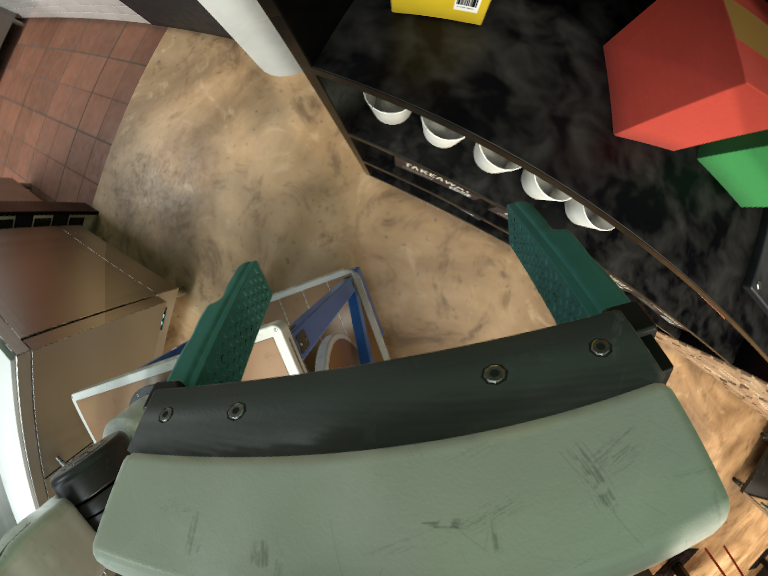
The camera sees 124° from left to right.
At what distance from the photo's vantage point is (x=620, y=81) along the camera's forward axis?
0.281 metres

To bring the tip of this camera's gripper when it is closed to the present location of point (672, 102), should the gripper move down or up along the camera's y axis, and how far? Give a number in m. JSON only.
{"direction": "up", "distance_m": 0.147}

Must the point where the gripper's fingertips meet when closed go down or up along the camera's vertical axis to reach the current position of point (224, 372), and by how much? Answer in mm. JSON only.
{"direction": "down", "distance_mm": 45}

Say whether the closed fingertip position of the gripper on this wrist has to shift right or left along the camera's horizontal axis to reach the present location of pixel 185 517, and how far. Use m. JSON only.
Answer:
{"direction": "left", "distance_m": 0.033}

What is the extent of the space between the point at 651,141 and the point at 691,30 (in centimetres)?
16.2

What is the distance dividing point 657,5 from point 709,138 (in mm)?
147

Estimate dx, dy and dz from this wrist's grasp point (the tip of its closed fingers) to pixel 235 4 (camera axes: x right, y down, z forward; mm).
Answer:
(-130, -235, 73)

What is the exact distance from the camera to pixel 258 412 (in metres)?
0.064

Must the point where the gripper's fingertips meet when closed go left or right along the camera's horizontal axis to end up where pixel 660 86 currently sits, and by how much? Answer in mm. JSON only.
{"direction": "right", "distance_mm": 255}

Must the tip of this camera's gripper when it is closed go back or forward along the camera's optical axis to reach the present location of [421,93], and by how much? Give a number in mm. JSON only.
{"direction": "forward", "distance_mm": 172}

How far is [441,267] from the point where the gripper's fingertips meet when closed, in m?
1.116

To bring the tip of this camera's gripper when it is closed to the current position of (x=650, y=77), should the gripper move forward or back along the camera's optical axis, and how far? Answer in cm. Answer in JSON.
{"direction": "forward", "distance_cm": 7.8}

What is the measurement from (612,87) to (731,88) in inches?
7.17

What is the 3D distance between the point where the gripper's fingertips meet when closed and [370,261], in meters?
1.107

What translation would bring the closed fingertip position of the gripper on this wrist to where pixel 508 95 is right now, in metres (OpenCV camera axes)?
(0.131, -0.185, 0.167)

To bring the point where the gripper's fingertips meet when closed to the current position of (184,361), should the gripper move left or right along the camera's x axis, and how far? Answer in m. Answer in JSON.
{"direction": "left", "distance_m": 0.065}

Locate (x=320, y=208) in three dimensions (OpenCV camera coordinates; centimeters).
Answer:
(-22.6, -28.3, 123.3)

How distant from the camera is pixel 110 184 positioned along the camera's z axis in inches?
49.12

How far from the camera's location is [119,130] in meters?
1.206

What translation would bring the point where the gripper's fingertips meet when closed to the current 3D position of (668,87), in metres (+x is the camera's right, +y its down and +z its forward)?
(0.255, -0.163, 0.057)
